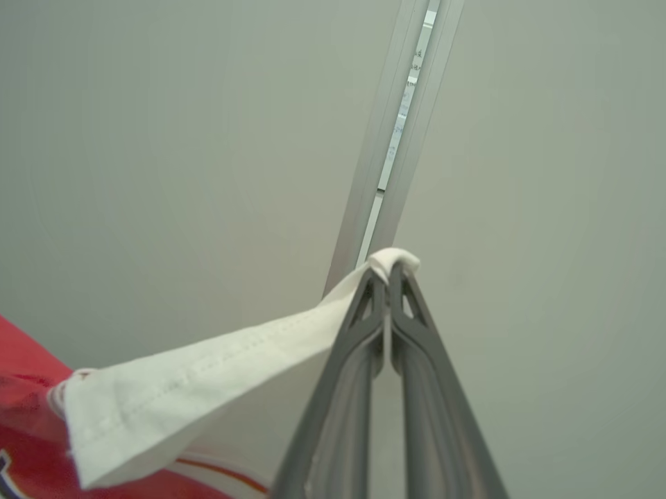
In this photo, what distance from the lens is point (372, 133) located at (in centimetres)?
53.0

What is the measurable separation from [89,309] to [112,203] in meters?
0.186

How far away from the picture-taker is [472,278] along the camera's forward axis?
52.6cm

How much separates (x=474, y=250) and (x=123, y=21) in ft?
2.217

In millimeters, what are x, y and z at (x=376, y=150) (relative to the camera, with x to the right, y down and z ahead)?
(68, -156, 532)

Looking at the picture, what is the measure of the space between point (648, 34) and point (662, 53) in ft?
0.120

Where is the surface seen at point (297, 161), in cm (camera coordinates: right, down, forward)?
(-5.6, -14.2, 55.6)

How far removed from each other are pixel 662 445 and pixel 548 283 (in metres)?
0.345

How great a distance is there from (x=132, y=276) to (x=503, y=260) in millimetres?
609

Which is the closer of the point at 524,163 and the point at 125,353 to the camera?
the point at 524,163

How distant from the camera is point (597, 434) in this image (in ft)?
1.685

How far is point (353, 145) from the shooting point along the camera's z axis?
540 millimetres

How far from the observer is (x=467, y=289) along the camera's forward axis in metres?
0.528

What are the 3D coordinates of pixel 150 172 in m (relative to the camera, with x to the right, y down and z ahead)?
(-0.296, -0.127, 0.591)

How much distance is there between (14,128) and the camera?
2.035 feet

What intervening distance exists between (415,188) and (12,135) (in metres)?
0.692

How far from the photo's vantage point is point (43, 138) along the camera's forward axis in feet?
2.014

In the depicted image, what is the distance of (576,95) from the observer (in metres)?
0.473

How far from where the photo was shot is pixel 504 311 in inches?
20.54

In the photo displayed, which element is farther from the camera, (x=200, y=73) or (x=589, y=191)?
(x=200, y=73)
